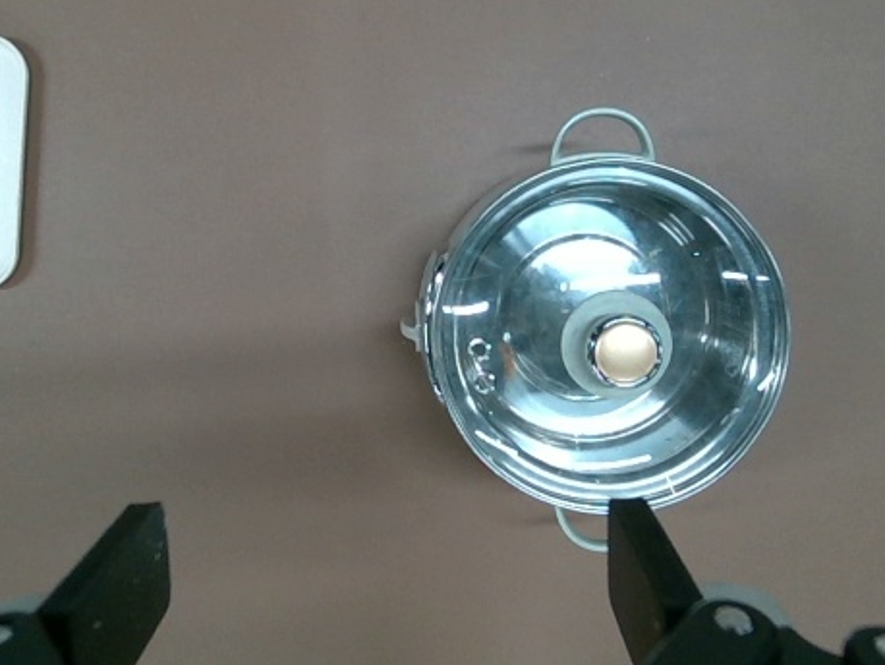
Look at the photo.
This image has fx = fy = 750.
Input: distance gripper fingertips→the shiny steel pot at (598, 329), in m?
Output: about 0.319 m
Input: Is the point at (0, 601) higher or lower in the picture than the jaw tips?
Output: lower
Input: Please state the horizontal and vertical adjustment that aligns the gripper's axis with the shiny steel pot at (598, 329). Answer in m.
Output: 0.113 m to the right, 0.030 m down
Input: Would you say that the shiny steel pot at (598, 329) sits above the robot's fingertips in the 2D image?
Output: yes
